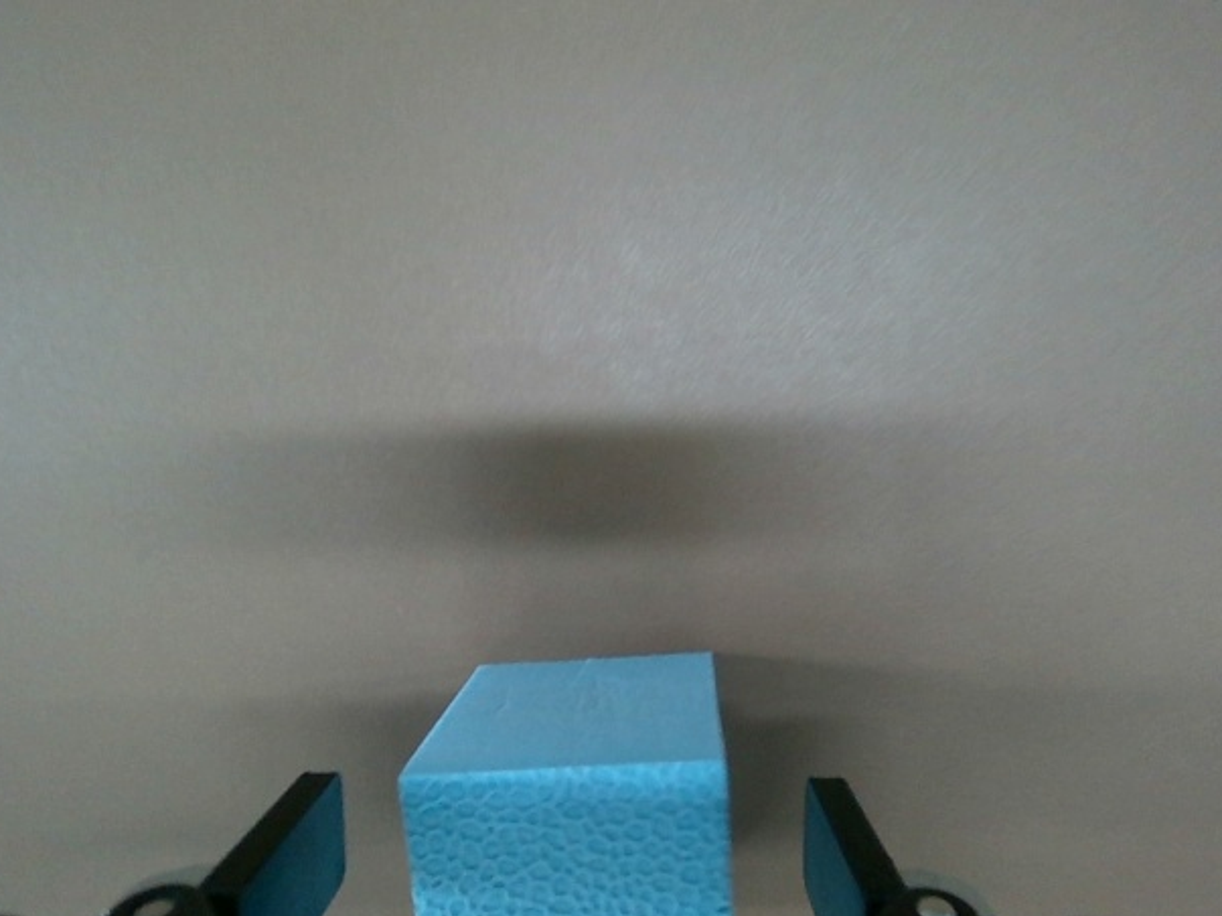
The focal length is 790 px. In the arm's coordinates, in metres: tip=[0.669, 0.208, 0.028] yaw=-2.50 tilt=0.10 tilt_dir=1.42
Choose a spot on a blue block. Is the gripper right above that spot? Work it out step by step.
Blue block: at (568, 831)
Where the gripper would land: (577, 792)
Offset right in the image ≈ 0.002 m
Offset up in the image ≈ 0.010 m (as if seen from straight overhead; perspective puts the point's pixel below the landing spot)
Image right, in the arm's axes = (cos(yaw), sin(yaw)) = (cos(-2.50), sin(-2.50)) = (-0.801, -0.598)
Image up, in the arm's axes = (-sin(yaw), cos(yaw)) = (0.598, -0.801)
Move = offset right · image right + offset up · image up = 0.002 · (-0.801, -0.598) + 0.010 · (0.598, -0.801) = (0.004, -0.009) m
Target = tip + move = (0.669, 0.208) + (0.004, -0.009) = (0.673, 0.199) m
Distance to move = √(0.004² + (-0.009)²) = 0.010 m
Lined up (within 0.02 m)? 0.010 < 0.02, so yes
